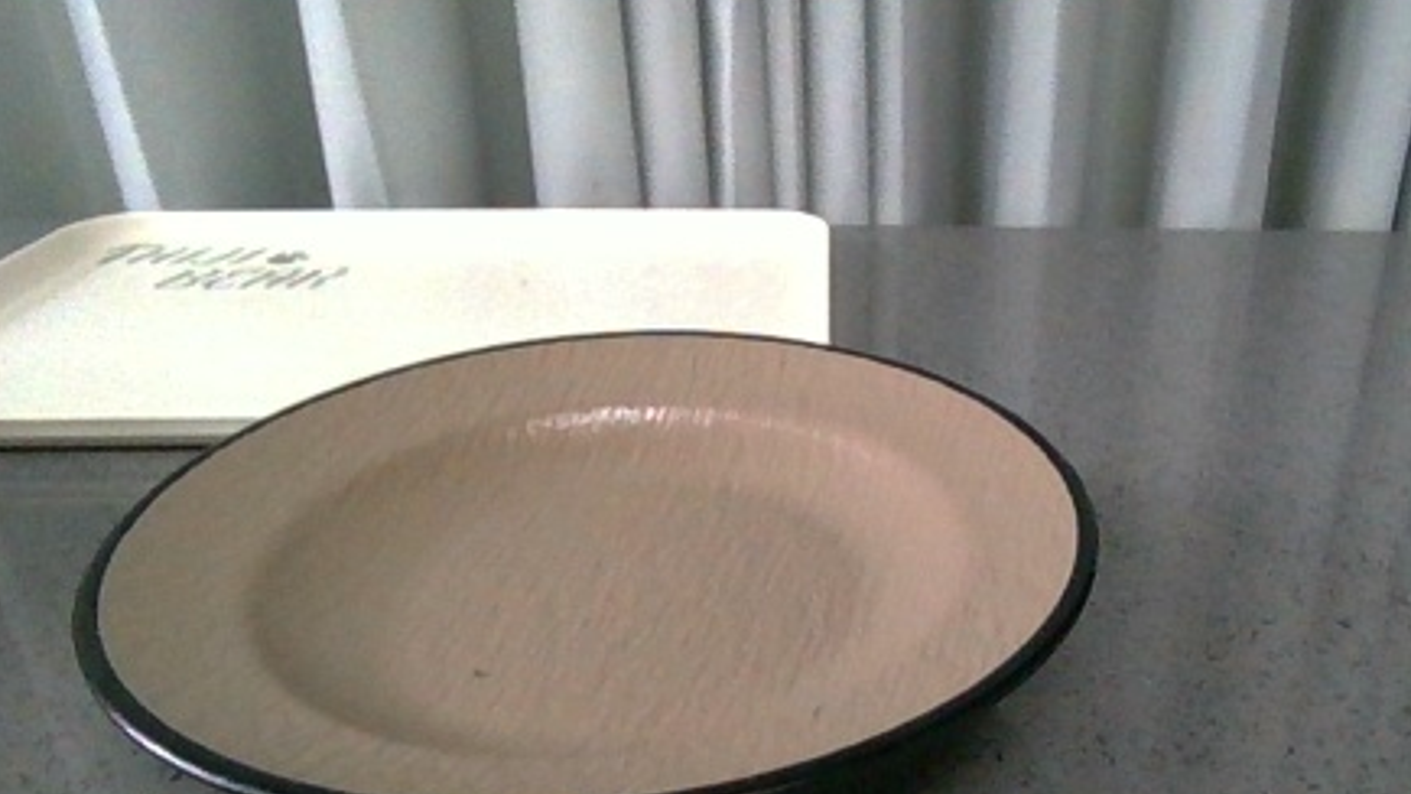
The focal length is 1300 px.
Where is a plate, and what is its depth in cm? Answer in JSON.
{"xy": [590, 558], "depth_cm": 34.1}
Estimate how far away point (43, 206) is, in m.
0.737
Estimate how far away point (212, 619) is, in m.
0.279
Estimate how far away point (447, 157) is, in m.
0.704
